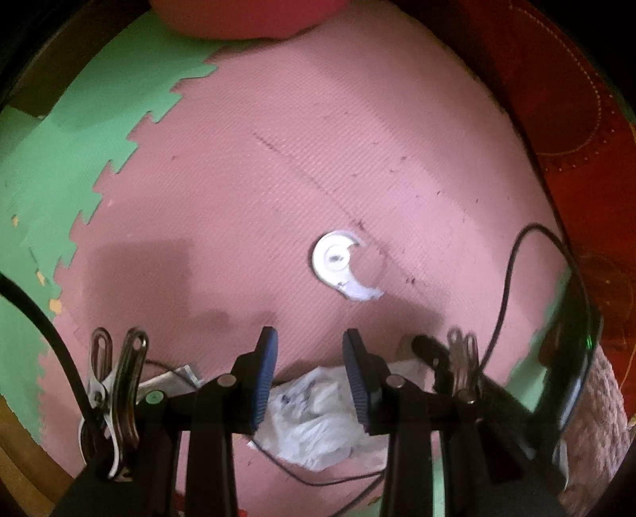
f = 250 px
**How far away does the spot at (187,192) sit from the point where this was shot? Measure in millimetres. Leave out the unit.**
172

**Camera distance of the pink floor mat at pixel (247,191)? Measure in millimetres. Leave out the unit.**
179

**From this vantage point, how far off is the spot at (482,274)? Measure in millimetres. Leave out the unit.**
216

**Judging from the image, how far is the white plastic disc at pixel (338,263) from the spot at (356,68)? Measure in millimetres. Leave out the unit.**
192

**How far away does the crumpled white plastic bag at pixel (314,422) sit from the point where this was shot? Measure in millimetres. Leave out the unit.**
165

